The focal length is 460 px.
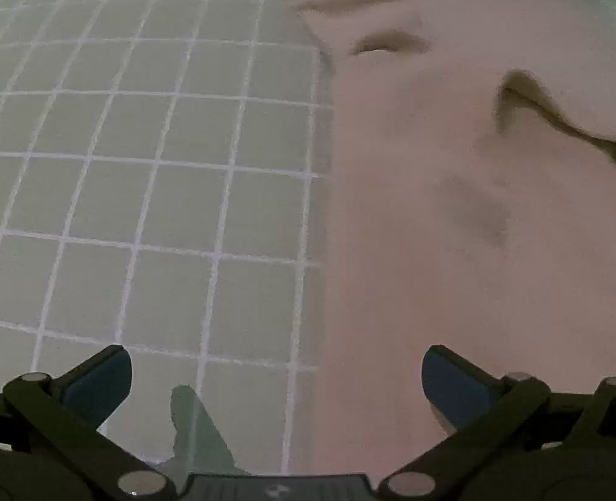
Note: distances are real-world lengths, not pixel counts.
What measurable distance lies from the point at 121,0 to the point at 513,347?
356 millimetres

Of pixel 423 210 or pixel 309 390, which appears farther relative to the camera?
pixel 423 210

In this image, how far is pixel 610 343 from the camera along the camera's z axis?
223 mm

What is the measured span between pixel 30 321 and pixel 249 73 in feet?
0.637

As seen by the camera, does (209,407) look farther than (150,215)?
No

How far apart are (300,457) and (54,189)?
0.192 meters

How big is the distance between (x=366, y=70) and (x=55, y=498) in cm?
28.3

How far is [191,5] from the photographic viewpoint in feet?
0.966

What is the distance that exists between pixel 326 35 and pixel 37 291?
245mm

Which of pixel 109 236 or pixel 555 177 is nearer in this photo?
pixel 109 236

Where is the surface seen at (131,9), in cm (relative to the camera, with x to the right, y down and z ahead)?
(-13.0, -18.1, 28.9)

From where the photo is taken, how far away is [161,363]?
198mm

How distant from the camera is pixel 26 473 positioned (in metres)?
0.054

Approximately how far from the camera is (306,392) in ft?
0.657

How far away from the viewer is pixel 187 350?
20.2 cm

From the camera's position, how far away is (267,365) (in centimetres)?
20.3

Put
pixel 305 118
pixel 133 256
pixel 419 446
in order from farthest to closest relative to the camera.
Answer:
pixel 305 118, pixel 133 256, pixel 419 446

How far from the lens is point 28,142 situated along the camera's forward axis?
0.775 ft

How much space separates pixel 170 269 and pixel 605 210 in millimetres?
278

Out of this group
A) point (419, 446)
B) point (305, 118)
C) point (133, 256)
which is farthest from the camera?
point (305, 118)

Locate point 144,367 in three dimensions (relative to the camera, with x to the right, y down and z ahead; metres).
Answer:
(-0.075, 0.054, 0.196)

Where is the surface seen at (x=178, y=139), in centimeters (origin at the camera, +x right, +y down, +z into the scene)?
(-7.3, -6.2, 24.5)

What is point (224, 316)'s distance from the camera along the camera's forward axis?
210 millimetres
